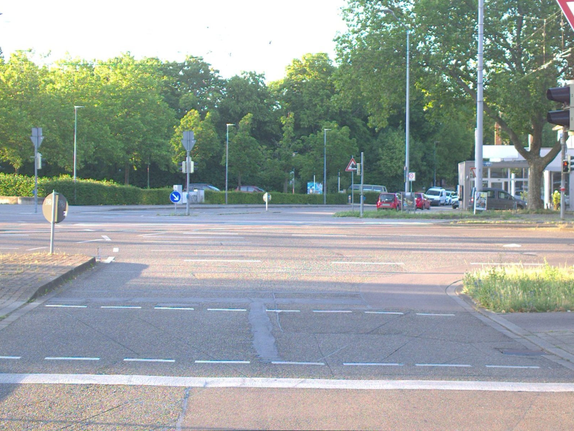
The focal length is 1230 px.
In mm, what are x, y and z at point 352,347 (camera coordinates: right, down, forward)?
(683, 1365, 12799)

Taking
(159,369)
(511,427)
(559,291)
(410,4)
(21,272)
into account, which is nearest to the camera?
(511,427)

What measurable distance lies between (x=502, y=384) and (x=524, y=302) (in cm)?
653

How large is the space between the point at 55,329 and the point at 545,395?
5.81m

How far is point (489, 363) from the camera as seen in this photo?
11996 mm

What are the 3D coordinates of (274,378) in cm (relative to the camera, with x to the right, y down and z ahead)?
(-11, 139, 1057)

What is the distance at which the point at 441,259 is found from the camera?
26.4 meters

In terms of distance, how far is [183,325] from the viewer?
1424 centimetres

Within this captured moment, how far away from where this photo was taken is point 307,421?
8.56m

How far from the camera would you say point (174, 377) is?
1056 cm

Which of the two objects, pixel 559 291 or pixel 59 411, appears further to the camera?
pixel 559 291

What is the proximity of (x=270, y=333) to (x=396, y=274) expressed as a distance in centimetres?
948

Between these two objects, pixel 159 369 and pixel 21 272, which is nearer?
pixel 159 369

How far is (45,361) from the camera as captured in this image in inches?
440

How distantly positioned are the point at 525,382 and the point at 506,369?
2.39ft

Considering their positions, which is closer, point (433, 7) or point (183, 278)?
point (183, 278)

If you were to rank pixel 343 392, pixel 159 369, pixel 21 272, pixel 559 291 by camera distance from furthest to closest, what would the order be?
1. pixel 21 272
2. pixel 559 291
3. pixel 159 369
4. pixel 343 392

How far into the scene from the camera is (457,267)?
24723mm

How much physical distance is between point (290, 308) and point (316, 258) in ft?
33.1

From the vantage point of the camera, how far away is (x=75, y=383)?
9.97 m

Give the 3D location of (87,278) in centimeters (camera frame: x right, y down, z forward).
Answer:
(-331, 105, 2043)

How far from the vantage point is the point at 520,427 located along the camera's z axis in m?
8.51

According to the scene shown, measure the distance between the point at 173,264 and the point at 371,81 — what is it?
47.9m
